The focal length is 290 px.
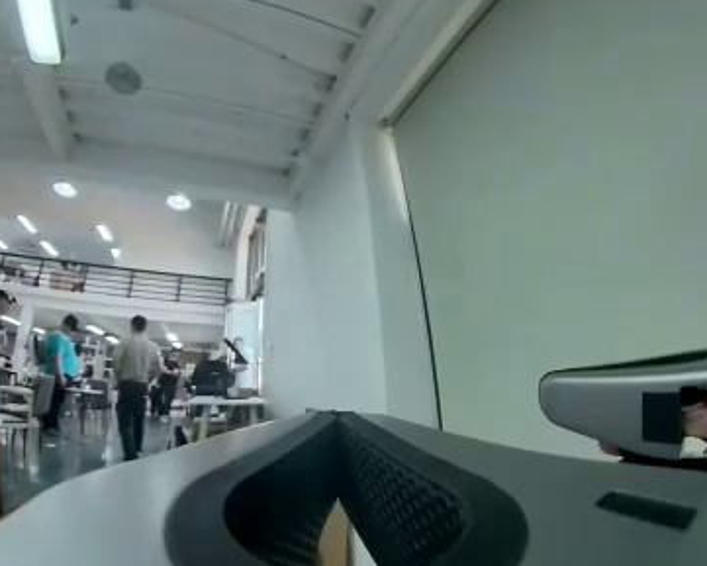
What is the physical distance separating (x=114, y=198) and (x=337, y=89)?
12.478 feet

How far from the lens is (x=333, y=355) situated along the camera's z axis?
5.236 feet

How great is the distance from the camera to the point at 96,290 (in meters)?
3.52

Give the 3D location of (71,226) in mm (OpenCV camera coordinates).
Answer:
(-4127, -780, 3228)

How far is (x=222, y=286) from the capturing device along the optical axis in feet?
14.00

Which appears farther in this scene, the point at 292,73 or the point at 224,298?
the point at 224,298

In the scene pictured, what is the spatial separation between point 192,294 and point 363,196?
3687mm

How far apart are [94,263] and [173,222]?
1.47 meters

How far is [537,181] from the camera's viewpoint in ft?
2.77

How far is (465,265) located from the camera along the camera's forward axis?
1.12 meters

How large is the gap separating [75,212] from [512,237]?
5.19 metres

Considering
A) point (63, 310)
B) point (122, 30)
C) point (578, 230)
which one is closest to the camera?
point (578, 230)

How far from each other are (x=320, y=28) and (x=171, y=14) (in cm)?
80.8

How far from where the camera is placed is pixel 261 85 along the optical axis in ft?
5.19

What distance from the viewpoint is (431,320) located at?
50.15 inches

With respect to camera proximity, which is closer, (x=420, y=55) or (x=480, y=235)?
(x=480, y=235)

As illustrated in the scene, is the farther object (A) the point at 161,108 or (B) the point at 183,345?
(B) the point at 183,345

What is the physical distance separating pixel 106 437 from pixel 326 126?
14.923 ft

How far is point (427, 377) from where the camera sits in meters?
1.22

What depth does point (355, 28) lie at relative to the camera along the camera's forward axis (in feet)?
4.27

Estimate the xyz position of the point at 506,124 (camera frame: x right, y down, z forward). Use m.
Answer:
(0.566, -0.570, 0.937)

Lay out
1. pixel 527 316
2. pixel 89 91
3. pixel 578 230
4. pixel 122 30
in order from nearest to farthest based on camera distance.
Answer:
1. pixel 578 230
2. pixel 527 316
3. pixel 122 30
4. pixel 89 91

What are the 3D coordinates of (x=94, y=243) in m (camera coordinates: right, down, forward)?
(-3.922, -0.547, 3.553)
